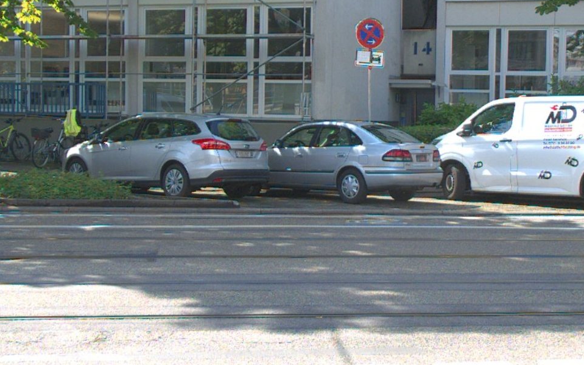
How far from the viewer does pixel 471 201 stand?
60.0ft

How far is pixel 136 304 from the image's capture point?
7.85 metres

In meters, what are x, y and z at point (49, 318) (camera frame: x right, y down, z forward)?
(-1.79, 0.96, 7.38)

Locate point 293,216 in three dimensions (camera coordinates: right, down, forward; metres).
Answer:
(0.03, 0.50, 15.16)

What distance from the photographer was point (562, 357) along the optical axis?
6340mm

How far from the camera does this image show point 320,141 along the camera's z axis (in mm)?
18260

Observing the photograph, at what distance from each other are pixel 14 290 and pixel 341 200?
412 inches

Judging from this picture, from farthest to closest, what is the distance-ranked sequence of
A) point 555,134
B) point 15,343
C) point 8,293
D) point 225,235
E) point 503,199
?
point 503,199, point 555,134, point 225,235, point 8,293, point 15,343

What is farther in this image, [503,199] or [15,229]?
[503,199]

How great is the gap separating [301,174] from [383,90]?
513 inches

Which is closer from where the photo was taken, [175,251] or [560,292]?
[560,292]

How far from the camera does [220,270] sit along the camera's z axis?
946 cm

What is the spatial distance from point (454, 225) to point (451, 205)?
411cm

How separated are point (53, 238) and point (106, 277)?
3.03 meters

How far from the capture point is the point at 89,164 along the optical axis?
18736 millimetres

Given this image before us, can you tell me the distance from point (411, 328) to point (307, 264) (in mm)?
2734

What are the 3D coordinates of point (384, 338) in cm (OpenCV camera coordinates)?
(64, 103, 683)

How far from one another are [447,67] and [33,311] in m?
25.4

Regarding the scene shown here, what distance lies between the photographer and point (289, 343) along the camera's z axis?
263 inches

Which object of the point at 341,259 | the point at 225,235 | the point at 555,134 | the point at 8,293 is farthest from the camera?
the point at 555,134

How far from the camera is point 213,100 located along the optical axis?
88.3 feet

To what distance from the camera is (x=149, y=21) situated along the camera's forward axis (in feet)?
91.3

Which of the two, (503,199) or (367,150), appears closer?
(367,150)
